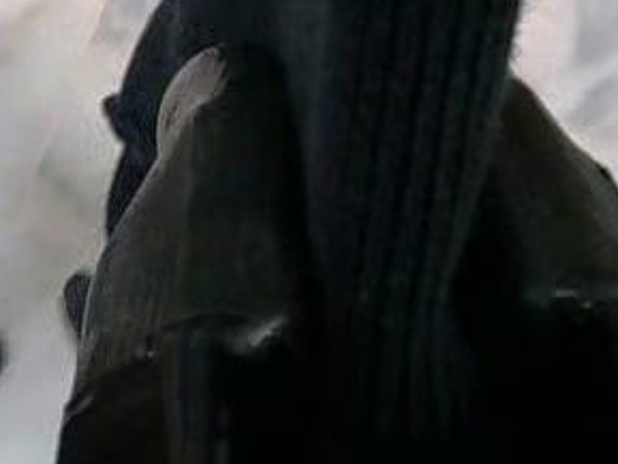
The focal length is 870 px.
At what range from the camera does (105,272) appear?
0.234 feet

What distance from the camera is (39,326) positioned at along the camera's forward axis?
0.813 m

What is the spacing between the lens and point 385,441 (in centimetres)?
6.5

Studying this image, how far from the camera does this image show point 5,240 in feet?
2.669

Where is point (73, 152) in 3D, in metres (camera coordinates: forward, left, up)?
(0.838, 0.232, 0.079)

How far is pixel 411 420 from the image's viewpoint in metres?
0.065

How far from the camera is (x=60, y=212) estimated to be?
0.828 metres

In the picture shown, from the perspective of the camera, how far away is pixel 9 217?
32.16 inches

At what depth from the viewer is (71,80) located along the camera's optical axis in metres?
0.846

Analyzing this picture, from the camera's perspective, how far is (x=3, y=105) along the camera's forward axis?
828 mm
